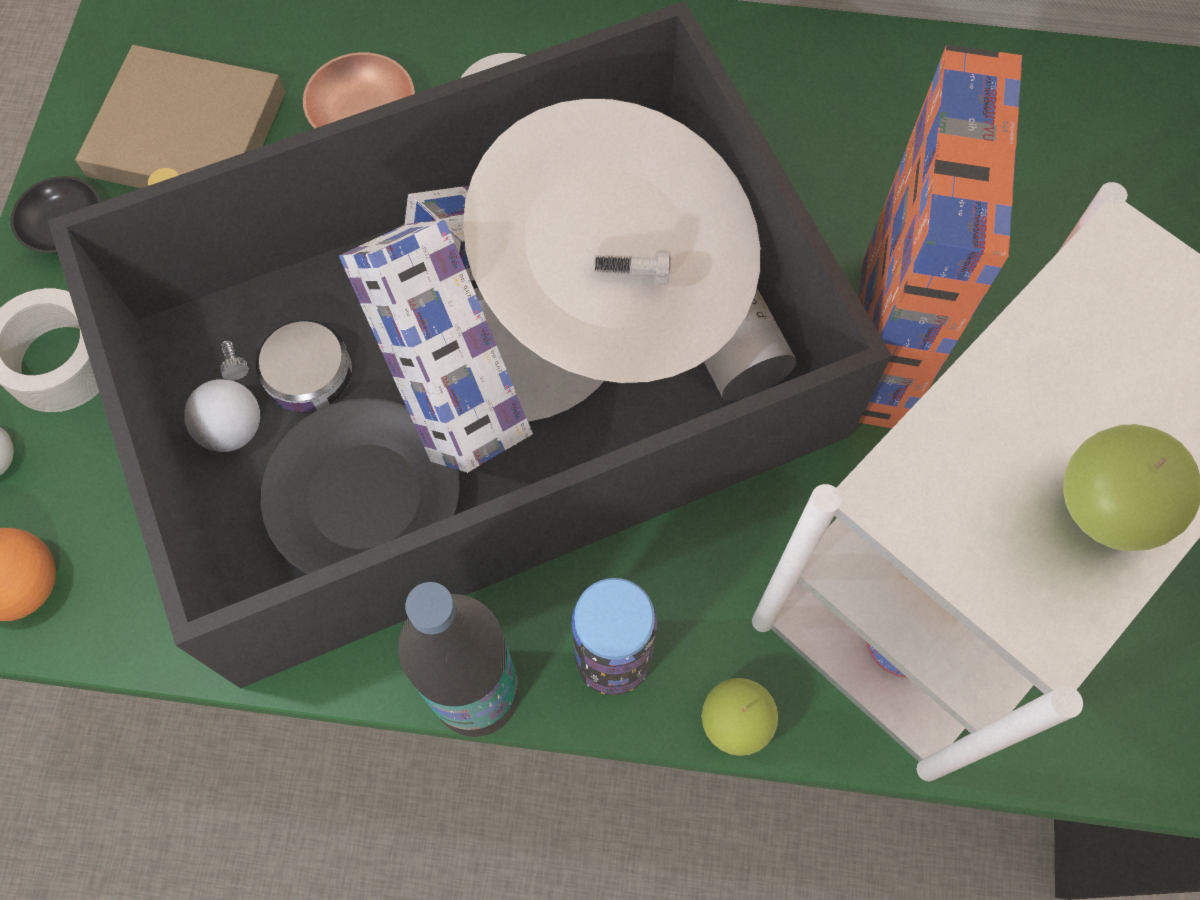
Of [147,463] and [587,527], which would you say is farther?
[587,527]

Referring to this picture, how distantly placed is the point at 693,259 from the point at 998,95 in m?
0.296

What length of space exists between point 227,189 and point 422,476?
308 millimetres

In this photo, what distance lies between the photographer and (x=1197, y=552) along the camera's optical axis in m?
1.078

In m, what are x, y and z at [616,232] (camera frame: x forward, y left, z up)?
(1.056, -0.015, 0.193)

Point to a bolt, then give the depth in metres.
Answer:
[638, 265], 1.029 metres

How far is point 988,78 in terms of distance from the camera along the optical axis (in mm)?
889

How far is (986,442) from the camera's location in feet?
2.519

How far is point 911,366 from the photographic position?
1.006 m

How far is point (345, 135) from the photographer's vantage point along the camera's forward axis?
1.054 meters

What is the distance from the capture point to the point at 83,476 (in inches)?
43.66

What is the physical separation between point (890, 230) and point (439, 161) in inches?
16.94

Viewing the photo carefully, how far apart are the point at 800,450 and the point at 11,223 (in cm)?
81.1

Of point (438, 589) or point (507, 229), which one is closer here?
point (438, 589)

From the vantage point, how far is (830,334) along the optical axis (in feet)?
3.406

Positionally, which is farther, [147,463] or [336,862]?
[336,862]

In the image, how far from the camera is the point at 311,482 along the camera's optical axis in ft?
3.603

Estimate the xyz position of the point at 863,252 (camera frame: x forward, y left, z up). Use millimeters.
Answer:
(1197, -266, 199)

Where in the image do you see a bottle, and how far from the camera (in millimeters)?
(458, 660), 818 millimeters
